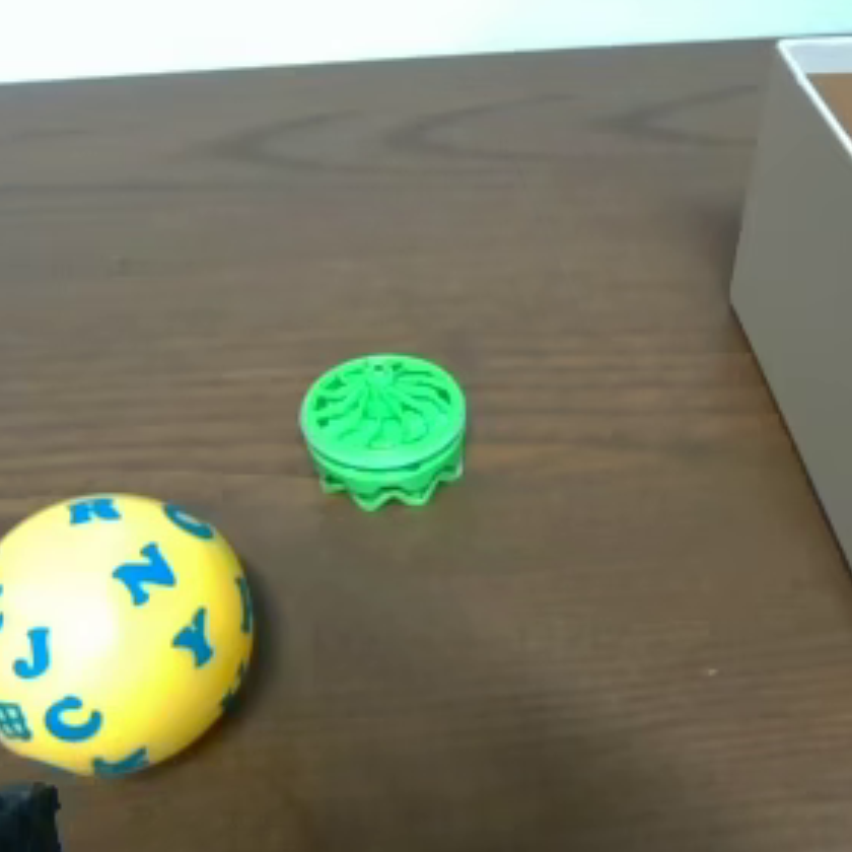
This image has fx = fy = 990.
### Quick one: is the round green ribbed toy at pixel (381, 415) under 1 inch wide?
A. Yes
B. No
B.

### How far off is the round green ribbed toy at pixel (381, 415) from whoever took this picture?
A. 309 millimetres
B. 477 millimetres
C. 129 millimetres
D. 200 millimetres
A.

